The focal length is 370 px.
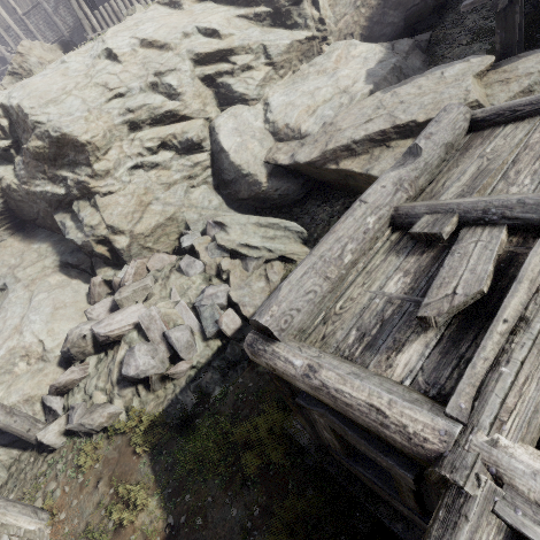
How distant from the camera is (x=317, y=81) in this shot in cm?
1141

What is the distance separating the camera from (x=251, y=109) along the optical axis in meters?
11.1

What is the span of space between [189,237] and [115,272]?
8.16ft

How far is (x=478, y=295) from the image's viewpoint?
10.0 feet

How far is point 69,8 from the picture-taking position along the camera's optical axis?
29.1 metres

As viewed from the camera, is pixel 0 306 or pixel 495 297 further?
pixel 0 306

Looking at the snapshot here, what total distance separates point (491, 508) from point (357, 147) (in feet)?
23.6

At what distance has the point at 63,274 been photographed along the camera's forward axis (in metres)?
11.8

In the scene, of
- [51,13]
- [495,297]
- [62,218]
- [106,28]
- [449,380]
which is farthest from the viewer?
[51,13]

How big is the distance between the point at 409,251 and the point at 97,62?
11243 millimetres

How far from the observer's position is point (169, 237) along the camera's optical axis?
35.2ft

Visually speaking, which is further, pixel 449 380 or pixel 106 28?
pixel 106 28

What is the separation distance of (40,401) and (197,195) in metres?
6.78

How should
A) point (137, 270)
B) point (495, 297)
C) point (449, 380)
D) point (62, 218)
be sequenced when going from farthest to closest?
point (62, 218) > point (137, 270) > point (495, 297) > point (449, 380)

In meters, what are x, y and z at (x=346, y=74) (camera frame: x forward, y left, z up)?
(10.98, -2.35, 6.10)

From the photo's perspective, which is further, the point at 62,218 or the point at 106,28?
the point at 106,28

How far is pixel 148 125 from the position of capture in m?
10.5

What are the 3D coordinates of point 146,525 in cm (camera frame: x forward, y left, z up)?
(650, 209, -422)

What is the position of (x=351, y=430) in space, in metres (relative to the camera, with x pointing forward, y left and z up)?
(3.62, -0.73, -1.45)

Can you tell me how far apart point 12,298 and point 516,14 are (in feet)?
50.4

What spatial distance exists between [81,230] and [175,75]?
17.8 feet

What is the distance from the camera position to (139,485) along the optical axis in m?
6.94

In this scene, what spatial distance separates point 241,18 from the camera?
11748 millimetres
